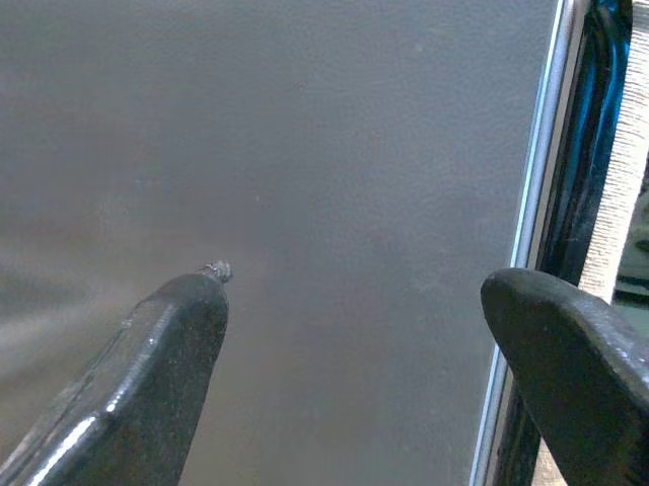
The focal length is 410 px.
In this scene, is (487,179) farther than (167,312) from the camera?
Yes

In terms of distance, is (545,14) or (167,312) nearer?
(167,312)

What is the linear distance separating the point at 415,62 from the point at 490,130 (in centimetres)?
4.5

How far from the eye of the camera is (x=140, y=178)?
0.231 m

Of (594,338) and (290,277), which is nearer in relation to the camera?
(594,338)

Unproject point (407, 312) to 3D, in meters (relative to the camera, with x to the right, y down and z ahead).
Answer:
(0.039, 0.034, 0.200)

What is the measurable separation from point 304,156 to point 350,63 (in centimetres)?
4.9

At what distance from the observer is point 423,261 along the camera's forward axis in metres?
0.195

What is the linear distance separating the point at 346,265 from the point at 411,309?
3.8 cm

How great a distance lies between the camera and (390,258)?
0.653 feet

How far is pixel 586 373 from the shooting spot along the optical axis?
65 mm

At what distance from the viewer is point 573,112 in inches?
6.35

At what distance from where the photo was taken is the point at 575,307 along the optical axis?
0.071m

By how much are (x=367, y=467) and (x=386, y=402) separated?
3.9cm

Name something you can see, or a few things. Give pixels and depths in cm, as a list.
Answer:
- fridge [304,203]: 20.8 cm

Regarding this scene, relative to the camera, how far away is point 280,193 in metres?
0.211

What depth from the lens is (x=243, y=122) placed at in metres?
0.210

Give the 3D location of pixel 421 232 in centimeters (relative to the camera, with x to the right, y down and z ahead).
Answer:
(4.4, -0.5, 19.3)
